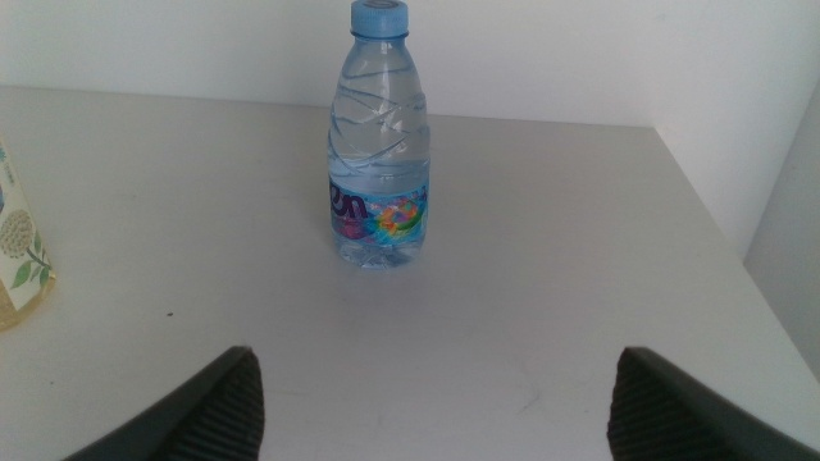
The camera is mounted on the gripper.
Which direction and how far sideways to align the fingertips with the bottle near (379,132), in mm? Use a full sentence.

Relative to the jaws, the side-to-side position of the bottle near (379,132) is 24 millimetres left.

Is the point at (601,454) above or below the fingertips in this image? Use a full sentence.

The point at (601,454) appears below the fingertips in the image.

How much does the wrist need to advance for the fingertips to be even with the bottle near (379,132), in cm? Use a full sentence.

Along where the gripper points, the separation between its tips and the bottle near (379,132) is 23.6 centimetres.

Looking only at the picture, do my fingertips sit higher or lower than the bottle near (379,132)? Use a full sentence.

The fingertips are lower in the picture.

